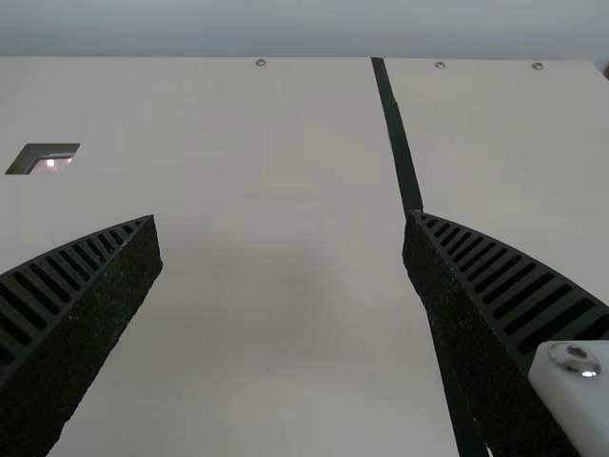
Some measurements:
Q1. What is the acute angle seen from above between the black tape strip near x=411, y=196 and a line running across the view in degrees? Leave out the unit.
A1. 90

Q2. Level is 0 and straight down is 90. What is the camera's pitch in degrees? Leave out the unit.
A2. 52

